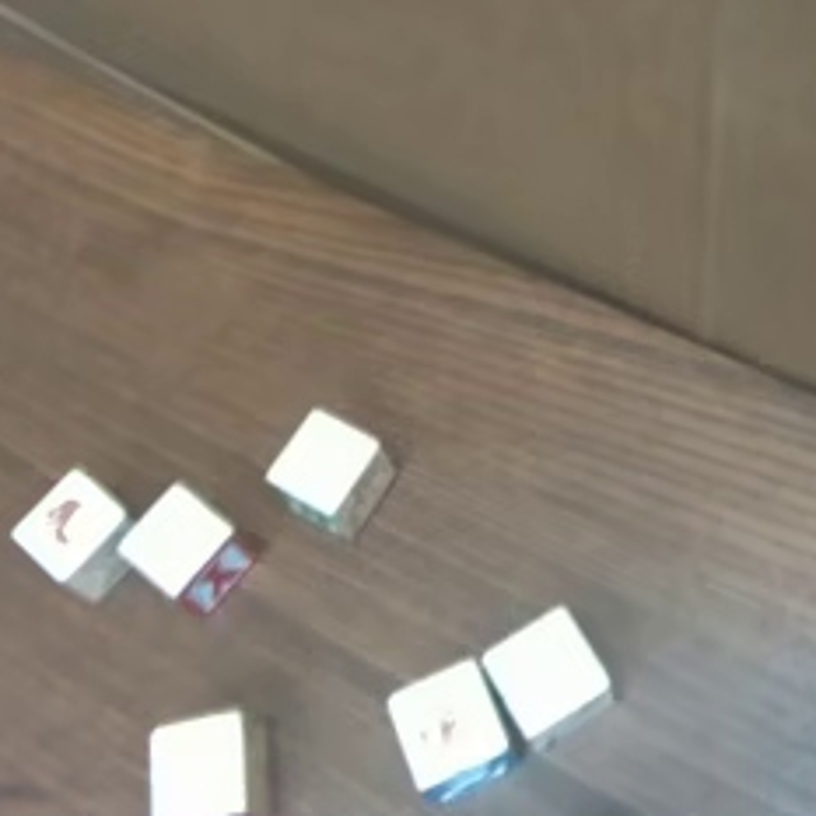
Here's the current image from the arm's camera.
How wide is the whitish cube at (548, 674), so I know how far to open the claw?
Close to 3.2 cm.
How wide is the numbered block at (446, 719), so I know how far to open the claw?
Close to 3.2 cm.
Estimate how far the numbered block at (446, 719) lies from the whitish cube at (548, 674) in the physical scene.
Around 3.4 cm, point to point.
